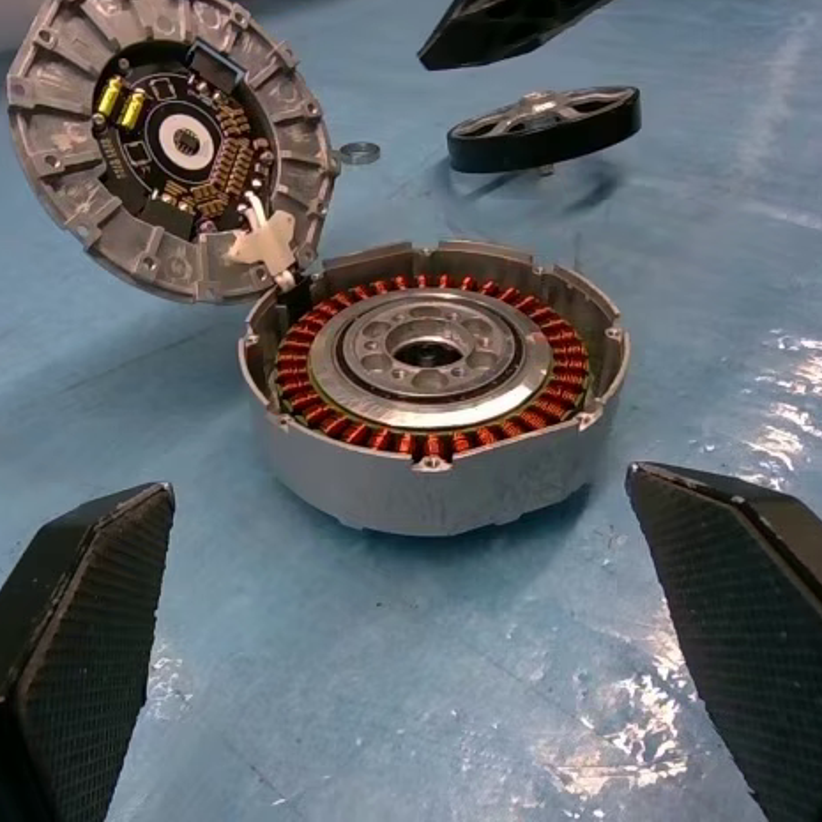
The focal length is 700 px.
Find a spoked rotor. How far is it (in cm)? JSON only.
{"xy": [545, 126], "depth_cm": 28.2}
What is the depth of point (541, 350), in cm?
16.8
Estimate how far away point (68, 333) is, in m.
0.236
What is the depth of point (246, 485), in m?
0.179
